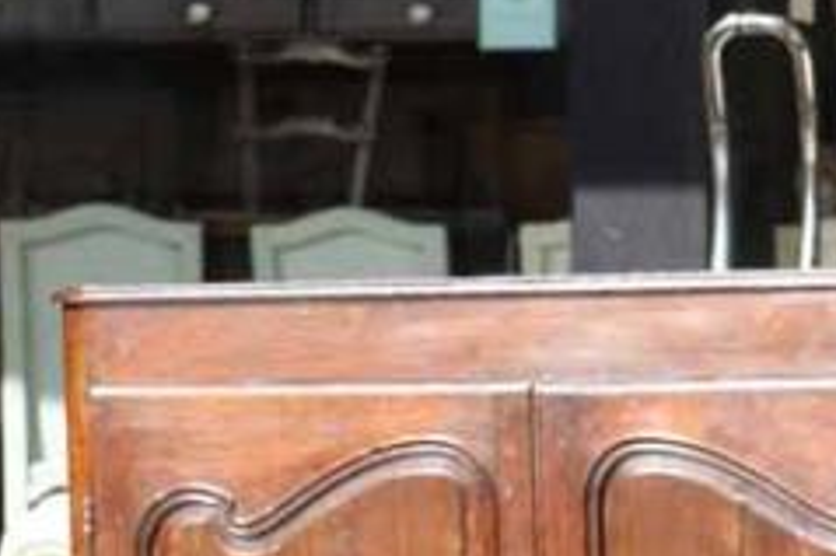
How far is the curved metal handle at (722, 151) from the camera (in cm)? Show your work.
Opposite edges: (722, 15), (730, 270)
Real size ≈ 26.2 cm
Size in the image = √((730 - 722)² + (270 - 15)²) = 255 px
Focal length ≈ 4770 px
Depth = focal length · real size / size in the image = 4770 · 26.2 / 255 = 490.1 cm
